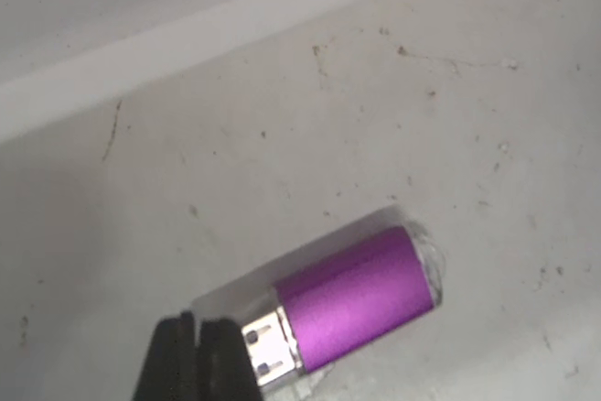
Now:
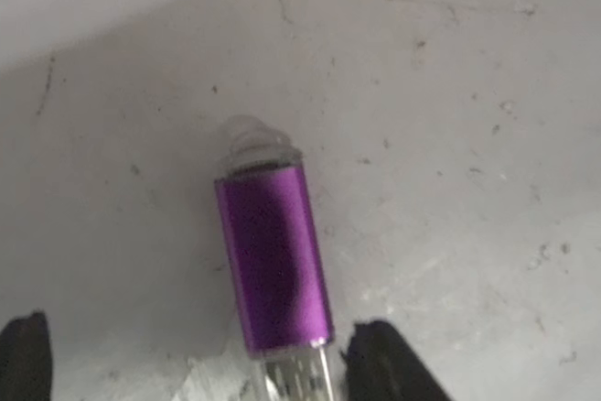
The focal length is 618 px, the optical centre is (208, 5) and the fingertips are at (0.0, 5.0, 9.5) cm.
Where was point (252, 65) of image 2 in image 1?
[294, 112]
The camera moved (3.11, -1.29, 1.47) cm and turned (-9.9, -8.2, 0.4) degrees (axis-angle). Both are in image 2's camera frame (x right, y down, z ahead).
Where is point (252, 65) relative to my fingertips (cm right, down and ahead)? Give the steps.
Match in image 1: (294, 112)
Lens distortion: small
Corrected for the turn = (294, 112) rotated by (9.9, 8.2, -0.4) degrees = (385, 5)
Shift in x = 385 - 252 = 133 px
Pixels from centre = 385 - 208 = 177 px
Depth = (focal length · move right - pixels from centre · move ahead) / shift = (618 · 3.11 - 177 · 1.47) / 133 = (1921.98 - 260.19) / 133 = 1661.79 / 133 = 12.5 cm
Right of the camera = (x - centre x) · depth / focal length = (252 - 208) · 12.5 / 618 = 0.9 cm
Down from the camera = (y - centre y) · depth / focal length = (65 - 5) · 12.5 / 618 = 1.2 cm
Offset = (right, down, depth) - fingertips = (0.9, 1.2, 12.5) - (0.0, 5.0, 9.5) = (0.9, -3.8, 3.0) cm
If I closed now, would that point be between the fingertips? no
